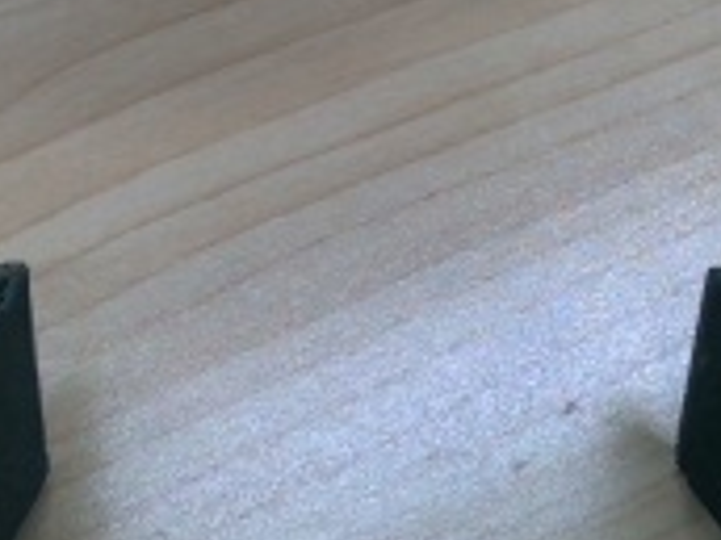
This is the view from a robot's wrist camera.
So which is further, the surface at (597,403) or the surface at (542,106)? The surface at (542,106)
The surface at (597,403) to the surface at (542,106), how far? 4.4 cm
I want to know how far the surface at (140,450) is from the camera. 10.0 cm
